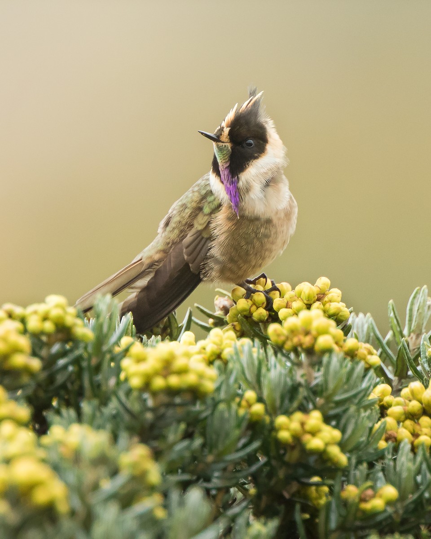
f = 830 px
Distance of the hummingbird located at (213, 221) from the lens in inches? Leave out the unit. 13.0
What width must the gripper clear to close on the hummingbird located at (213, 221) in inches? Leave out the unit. 1.7
